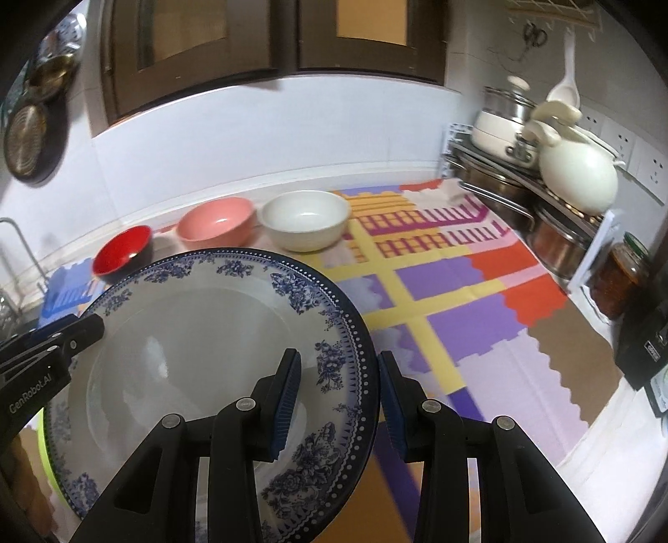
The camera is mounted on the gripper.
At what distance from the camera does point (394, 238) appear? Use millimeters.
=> About 392 mm
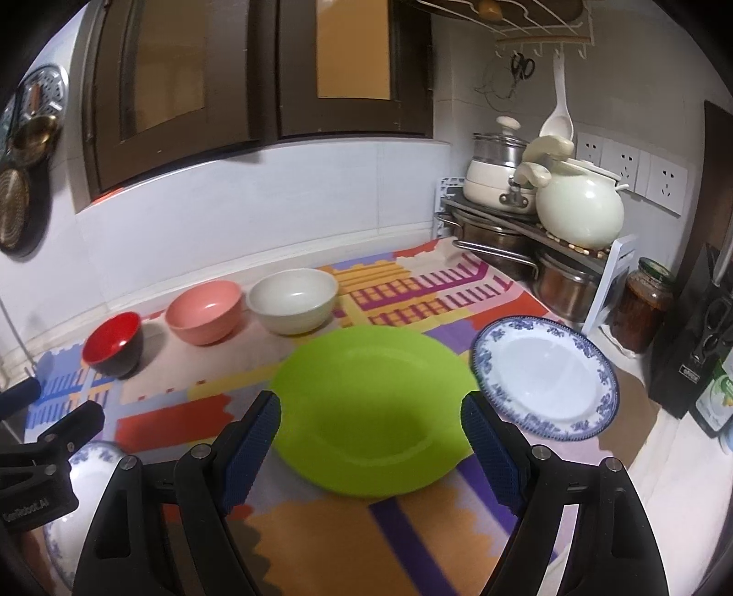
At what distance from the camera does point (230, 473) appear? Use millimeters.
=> About 64 mm
